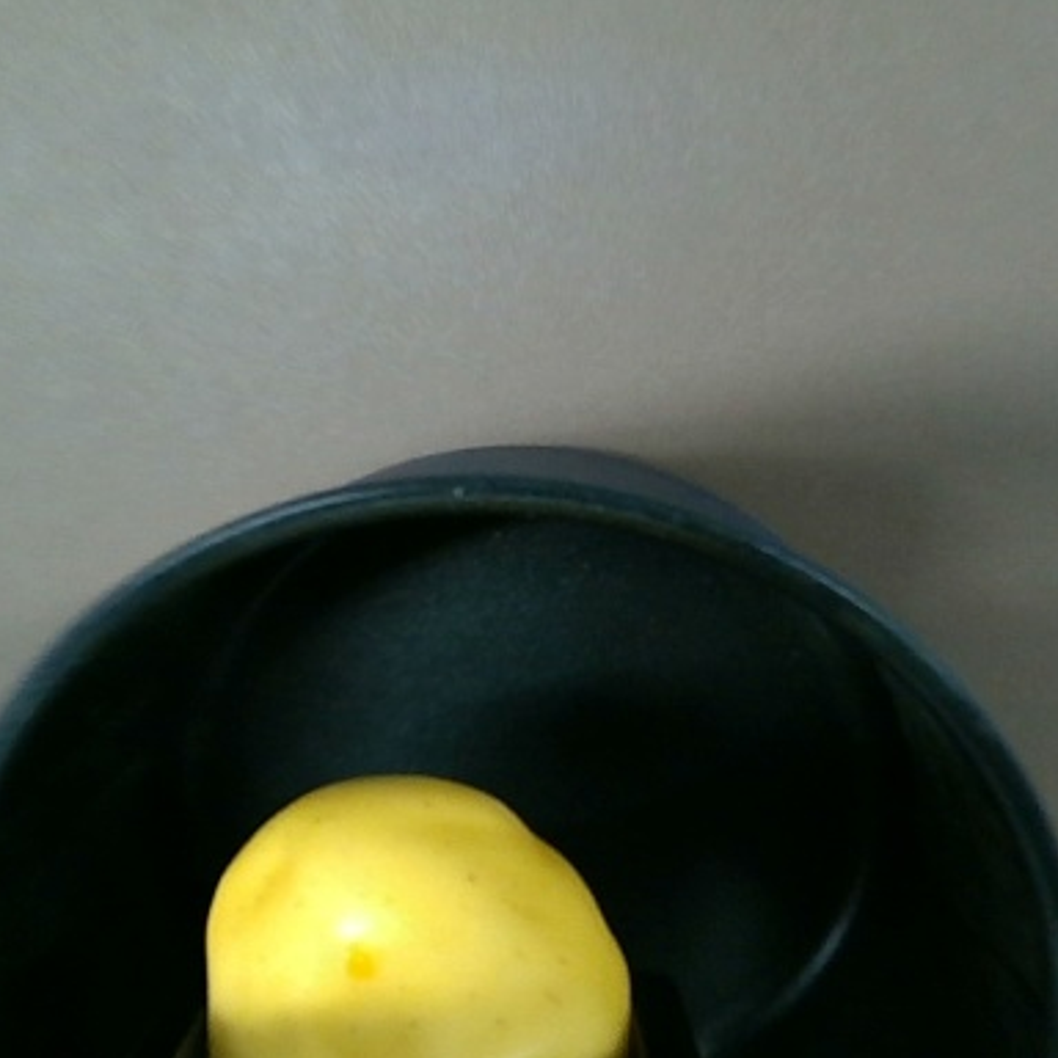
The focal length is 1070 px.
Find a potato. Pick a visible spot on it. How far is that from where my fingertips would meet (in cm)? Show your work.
Where the fingertips would meet: at (432, 1026), depth ≈ 16.4 cm
Potato: at (420, 984), depth ≈ 13.3 cm
Forward = object depth - fingertip depth = 13.3 - 16.4 = -3.1 cm
Right of the fingertips ≈ 0.0 cm
Down from the fingertips ≈ -1.6 cm
Total distance = √(forward² + right² + down²) = √((-3.1)² + 0.0² + (-1.6)²) = 3.5 cm
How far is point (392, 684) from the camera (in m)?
0.23
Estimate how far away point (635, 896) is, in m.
0.23
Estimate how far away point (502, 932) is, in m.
0.14
